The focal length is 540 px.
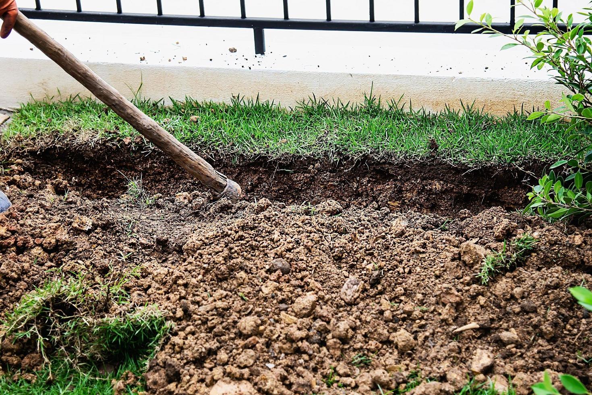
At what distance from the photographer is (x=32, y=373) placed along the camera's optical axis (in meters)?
2.31

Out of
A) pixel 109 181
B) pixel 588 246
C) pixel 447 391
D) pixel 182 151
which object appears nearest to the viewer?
pixel 447 391

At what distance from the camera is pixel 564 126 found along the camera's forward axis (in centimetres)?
310

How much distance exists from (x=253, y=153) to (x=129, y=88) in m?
1.31

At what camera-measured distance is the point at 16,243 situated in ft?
9.02

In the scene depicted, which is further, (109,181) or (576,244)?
(109,181)

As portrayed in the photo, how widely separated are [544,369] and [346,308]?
819 millimetres

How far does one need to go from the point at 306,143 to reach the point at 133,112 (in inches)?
42.8

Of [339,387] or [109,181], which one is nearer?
[339,387]

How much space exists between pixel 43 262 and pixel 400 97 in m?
2.52

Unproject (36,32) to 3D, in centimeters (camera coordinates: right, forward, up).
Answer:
(-132, 273, 84)

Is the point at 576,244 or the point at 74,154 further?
the point at 74,154

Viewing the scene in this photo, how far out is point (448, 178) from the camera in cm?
321

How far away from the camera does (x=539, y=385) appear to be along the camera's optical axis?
1.32 meters

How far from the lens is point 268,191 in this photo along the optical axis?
329cm

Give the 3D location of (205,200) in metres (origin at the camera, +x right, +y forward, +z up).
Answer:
(-0.53, 3.17, -0.02)

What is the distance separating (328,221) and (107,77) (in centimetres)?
226

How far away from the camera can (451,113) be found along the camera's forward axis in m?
3.66

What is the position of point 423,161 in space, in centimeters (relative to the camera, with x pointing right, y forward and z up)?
(78, 327, 22)

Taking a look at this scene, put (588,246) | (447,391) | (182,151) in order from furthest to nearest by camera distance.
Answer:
(182,151), (588,246), (447,391)

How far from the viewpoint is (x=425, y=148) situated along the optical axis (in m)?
3.31

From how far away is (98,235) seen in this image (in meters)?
2.83

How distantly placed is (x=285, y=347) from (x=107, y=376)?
31.3 inches
